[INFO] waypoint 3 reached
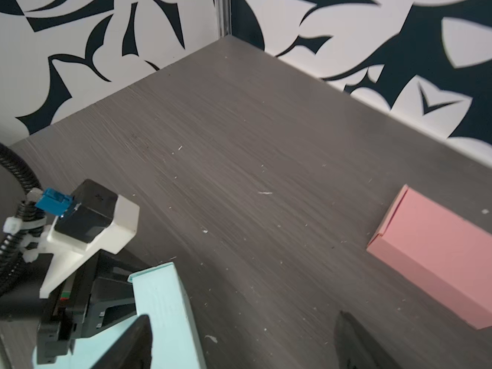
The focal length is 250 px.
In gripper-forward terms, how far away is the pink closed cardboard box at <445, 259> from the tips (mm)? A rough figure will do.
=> Around 182 mm
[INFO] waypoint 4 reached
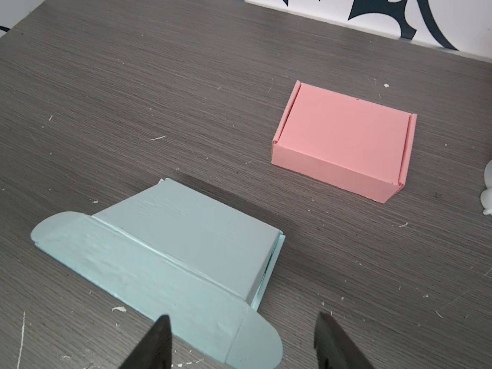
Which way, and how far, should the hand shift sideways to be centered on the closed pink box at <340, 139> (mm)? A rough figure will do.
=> 108 mm right
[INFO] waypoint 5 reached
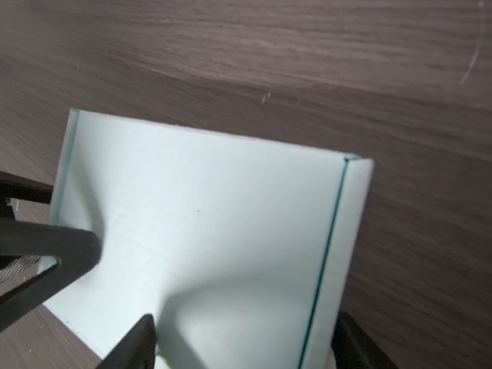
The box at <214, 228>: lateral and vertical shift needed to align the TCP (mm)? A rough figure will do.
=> 13 mm left and 35 mm up
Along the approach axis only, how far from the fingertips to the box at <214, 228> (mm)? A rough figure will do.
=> Around 9 mm
